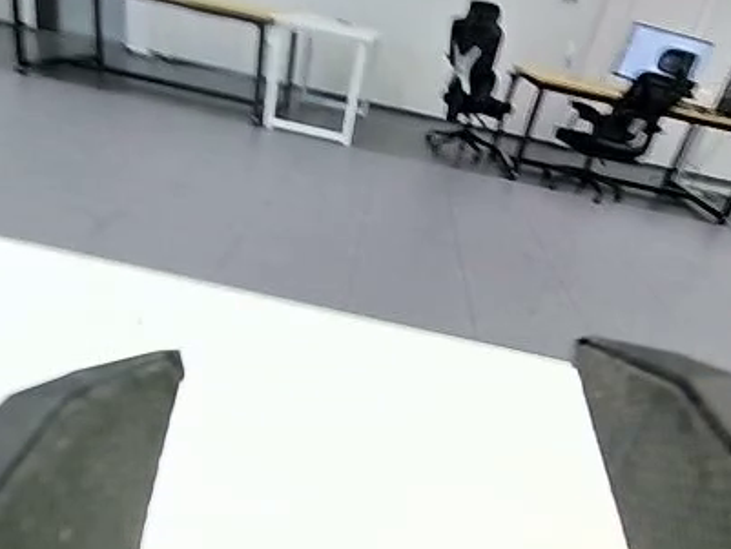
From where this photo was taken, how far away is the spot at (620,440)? Roughly 0.082 m from the viewpoint.
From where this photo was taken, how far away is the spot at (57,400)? Roughly 0.065 m from the viewpoint.
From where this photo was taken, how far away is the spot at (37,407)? Roughly 0.063 m from the viewpoint.
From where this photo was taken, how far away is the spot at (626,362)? Roughly 0.082 m from the viewpoint.
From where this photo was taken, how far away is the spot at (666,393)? Roughly 0.071 m from the viewpoint.
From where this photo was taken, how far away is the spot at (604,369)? Roughly 0.088 m from the viewpoint.
